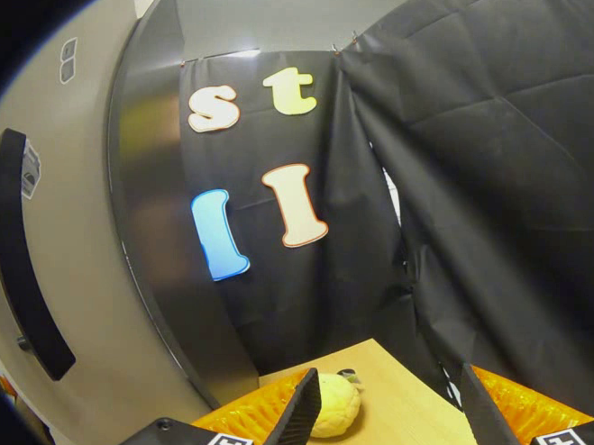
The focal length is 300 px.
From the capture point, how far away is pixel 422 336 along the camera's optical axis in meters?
0.888

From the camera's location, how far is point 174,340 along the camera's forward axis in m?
0.294

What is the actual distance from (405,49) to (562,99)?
1.987 feet

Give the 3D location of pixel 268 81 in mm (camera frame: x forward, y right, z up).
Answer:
(1104, -171, 678)

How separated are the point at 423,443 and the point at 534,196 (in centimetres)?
62.9

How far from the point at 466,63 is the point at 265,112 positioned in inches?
29.44

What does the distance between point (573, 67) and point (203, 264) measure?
909mm

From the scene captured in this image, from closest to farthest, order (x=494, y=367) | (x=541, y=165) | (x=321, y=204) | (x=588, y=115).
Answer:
1. (x=588, y=115)
2. (x=541, y=165)
3. (x=494, y=367)
4. (x=321, y=204)

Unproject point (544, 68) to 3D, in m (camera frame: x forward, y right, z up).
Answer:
(0.360, 0.473, 0.412)

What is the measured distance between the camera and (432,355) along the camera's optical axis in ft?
2.785

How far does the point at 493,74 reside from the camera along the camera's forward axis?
49.5 cm

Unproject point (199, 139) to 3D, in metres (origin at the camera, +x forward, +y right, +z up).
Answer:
(0.978, -0.374, 0.342)

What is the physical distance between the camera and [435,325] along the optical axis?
809mm

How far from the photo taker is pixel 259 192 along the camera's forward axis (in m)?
1.000

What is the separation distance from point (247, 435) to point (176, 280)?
1.173 feet

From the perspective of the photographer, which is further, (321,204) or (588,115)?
(321,204)

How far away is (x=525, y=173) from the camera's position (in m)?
0.471

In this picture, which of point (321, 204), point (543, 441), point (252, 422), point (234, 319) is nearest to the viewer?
point (543, 441)

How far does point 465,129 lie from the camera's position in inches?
24.14

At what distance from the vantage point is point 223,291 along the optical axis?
2.927 feet

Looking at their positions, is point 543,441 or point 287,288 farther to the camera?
point 287,288

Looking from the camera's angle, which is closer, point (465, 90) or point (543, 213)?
point (543, 213)

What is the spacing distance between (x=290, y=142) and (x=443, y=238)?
2.237ft
